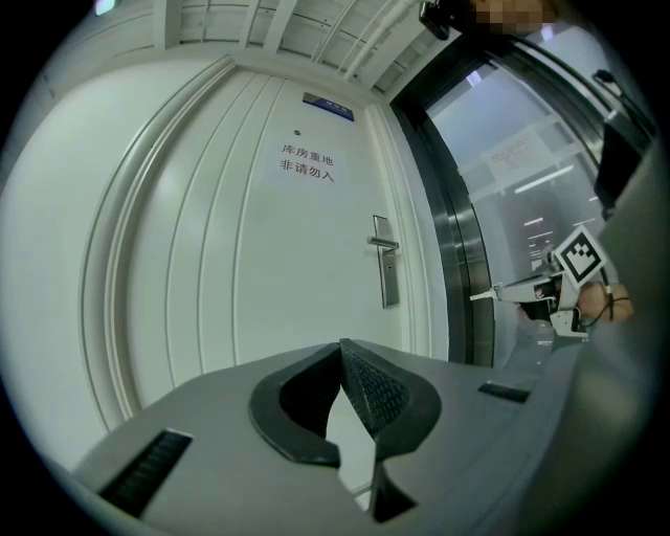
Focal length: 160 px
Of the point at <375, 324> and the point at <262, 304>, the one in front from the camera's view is the point at <262, 304>.
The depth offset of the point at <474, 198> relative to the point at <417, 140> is -0.174 m.
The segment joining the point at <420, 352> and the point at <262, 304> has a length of 0.538 m.
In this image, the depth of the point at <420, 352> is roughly 0.486 m.
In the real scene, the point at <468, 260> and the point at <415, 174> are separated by 0.552 m, point to point.
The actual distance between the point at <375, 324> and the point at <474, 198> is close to 0.848 m.
